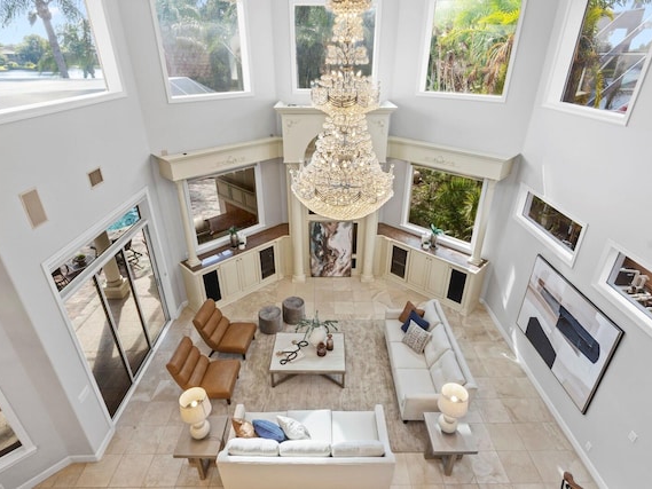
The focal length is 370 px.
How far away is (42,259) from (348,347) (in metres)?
5.26

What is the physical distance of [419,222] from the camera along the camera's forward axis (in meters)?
9.24

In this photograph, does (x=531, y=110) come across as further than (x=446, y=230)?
No

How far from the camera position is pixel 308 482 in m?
4.67

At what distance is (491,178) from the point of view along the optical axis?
711cm

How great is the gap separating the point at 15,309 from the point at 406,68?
7.74m

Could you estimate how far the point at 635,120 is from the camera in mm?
4443

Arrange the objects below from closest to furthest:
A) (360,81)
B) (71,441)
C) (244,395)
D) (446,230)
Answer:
(360,81), (71,441), (244,395), (446,230)

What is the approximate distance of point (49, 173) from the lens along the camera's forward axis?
4.43m

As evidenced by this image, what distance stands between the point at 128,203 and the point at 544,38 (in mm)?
7504

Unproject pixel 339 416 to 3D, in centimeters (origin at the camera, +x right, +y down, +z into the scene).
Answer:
(20, 255, 544)

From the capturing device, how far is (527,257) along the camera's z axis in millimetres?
6846

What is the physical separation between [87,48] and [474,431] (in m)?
8.35

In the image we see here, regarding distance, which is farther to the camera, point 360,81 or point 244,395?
point 244,395

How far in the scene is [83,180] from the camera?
16.4ft

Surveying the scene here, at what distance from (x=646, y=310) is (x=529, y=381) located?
2.81 meters

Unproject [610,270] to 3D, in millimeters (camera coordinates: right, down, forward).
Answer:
(3788, 351, 4905)

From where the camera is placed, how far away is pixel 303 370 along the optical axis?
6.22 metres

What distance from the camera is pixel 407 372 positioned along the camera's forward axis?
246 inches

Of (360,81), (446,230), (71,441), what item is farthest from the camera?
(446,230)

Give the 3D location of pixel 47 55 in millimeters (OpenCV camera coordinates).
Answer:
(-3735, -2536, 4900)

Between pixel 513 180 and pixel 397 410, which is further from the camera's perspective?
pixel 513 180

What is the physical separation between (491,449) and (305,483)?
2.83 m
